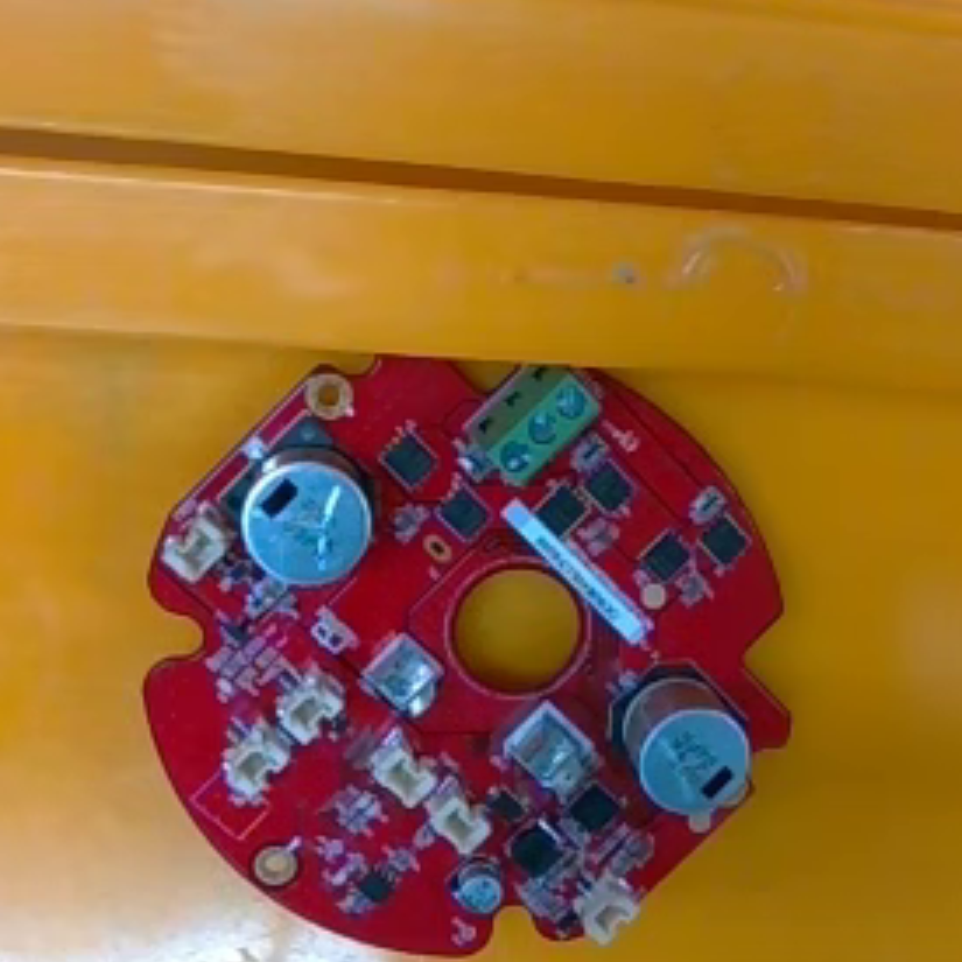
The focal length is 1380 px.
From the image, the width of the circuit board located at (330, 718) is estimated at 3 inches.
